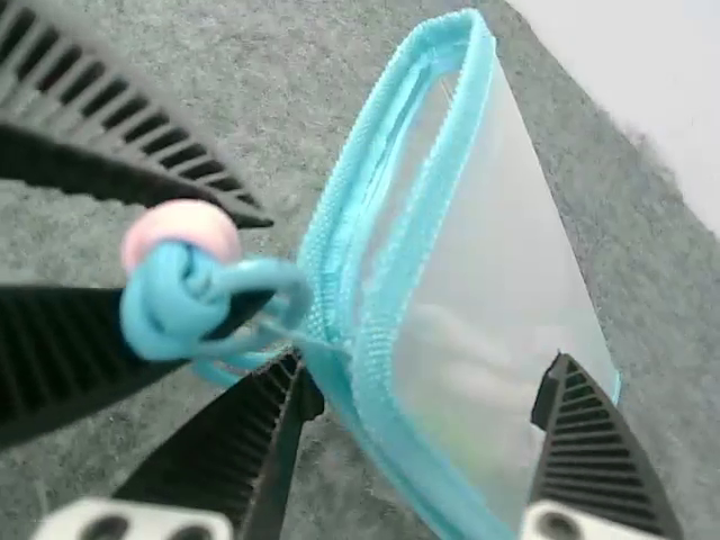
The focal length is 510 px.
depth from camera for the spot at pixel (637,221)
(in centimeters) Looks like 38.2cm.
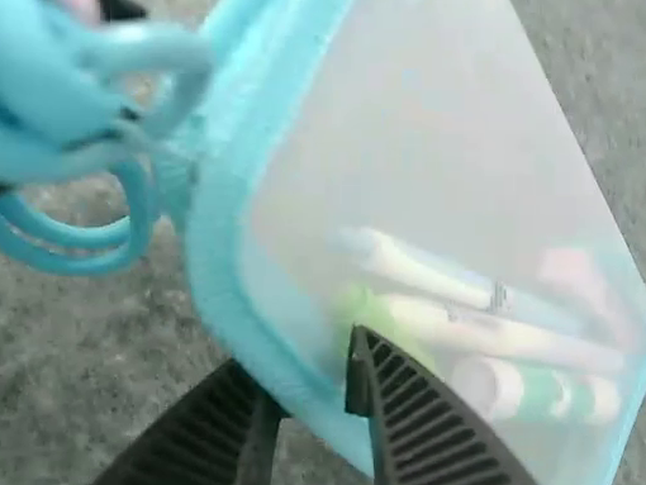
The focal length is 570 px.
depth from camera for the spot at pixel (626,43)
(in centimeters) Looks like 33.3cm.
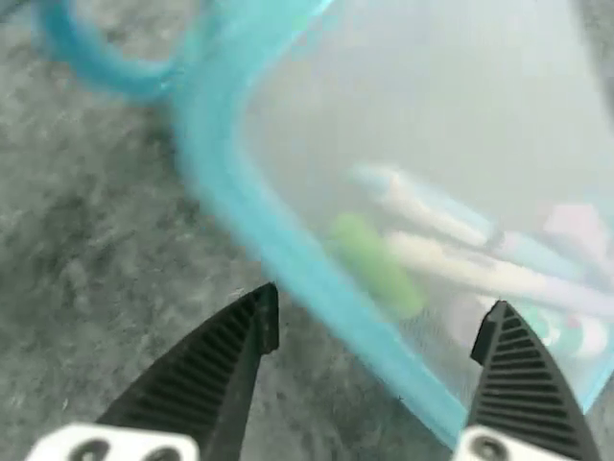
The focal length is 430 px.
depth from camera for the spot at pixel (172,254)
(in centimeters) Looks like 16.0cm.
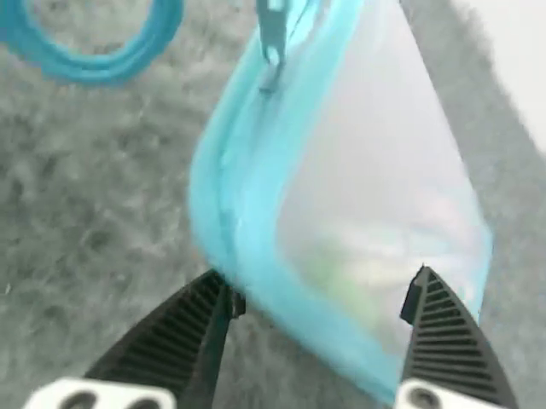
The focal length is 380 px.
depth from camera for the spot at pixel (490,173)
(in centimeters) Looks like 32.1cm.
